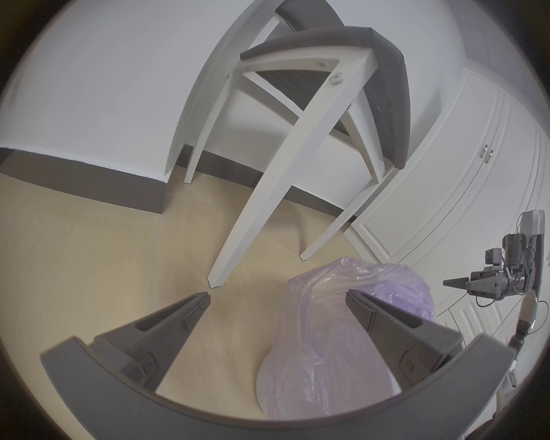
**Point 189,240: more than 20 inches from the lens or not?
A) Yes
B) No**
B

**Point 182,168: more than 30 inches from the lens or not?
A) Yes
B) No**
B

**Point 267,320: more than 9 inches from the lens or not?
A) No
B) Yes**
B

**Point 320,130: more than 3.2 inches from the lens or not?
A) No
B) Yes**
B

**Point 178,122: more than 5 inches from the lens or not?
A) Yes
B) No**
A

**Point 381,206: more than 20 inches from the lens or not?
A) Yes
B) No**
A

